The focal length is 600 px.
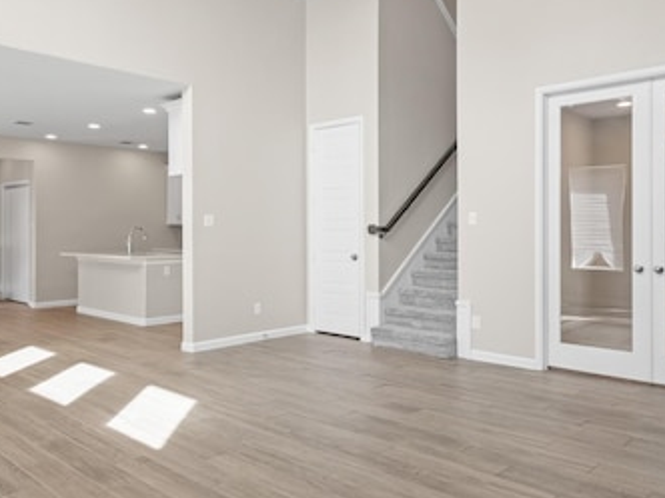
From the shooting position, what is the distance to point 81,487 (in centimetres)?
280

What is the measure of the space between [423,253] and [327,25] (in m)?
2.85

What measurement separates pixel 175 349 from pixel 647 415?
4.32 meters

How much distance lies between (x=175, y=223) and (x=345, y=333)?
7.83 ft

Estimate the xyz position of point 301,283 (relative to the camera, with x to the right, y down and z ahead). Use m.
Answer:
(-0.38, 0.40, 7.06)

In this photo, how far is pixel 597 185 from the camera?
16.4ft

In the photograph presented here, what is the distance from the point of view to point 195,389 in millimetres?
4581

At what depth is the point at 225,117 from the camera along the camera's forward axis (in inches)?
245

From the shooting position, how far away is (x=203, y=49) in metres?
5.94

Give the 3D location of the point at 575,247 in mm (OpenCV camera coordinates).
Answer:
(2014, -16, 5078)

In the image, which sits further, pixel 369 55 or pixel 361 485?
pixel 369 55

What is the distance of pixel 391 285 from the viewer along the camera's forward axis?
6616mm

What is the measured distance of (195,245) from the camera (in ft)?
19.5

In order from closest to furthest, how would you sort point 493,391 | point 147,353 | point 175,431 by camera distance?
point 175,431 < point 493,391 < point 147,353

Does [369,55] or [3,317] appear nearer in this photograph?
[369,55]

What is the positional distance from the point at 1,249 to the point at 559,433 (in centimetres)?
1052

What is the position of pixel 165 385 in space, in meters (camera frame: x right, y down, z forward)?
(-1.34, 1.09, 4.70)

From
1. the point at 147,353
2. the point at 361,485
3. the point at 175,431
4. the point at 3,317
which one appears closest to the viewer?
the point at 361,485

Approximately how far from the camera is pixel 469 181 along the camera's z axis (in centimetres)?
560

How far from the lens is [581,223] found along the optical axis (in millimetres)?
5054

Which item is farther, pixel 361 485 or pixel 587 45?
pixel 587 45

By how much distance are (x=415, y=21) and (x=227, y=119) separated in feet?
8.36

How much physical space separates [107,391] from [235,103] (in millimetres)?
3269
